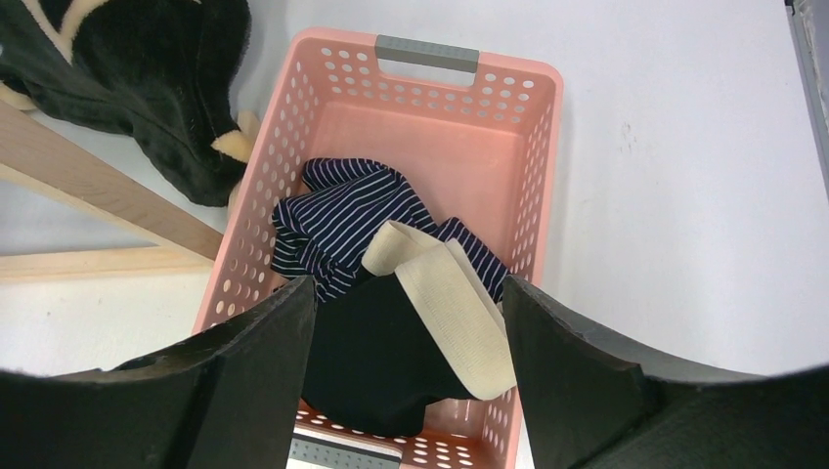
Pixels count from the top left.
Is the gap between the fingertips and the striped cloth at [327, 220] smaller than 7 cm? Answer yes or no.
no
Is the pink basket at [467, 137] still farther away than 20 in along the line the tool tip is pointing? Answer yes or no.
no
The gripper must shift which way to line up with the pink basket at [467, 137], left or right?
right
